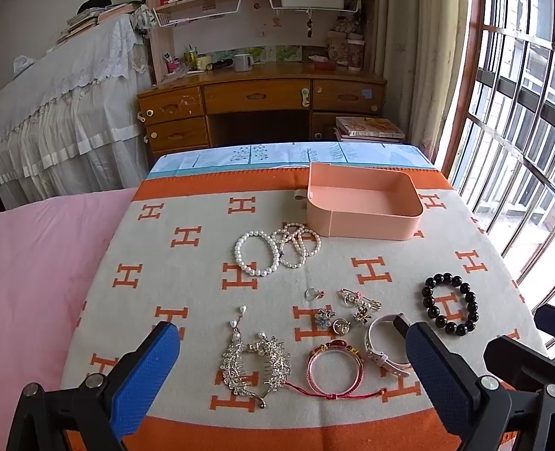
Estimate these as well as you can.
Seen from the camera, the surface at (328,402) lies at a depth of 216 millimeters.
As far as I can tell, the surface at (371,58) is 1172 millimeters from the camera.
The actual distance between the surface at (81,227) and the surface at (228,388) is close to 689 millimeters.
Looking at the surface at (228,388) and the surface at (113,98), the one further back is the surface at (113,98).
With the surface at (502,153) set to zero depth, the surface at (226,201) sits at -182 millimeters.
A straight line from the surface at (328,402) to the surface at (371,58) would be 1509 millimeters long.
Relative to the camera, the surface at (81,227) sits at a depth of 640 millimeters.
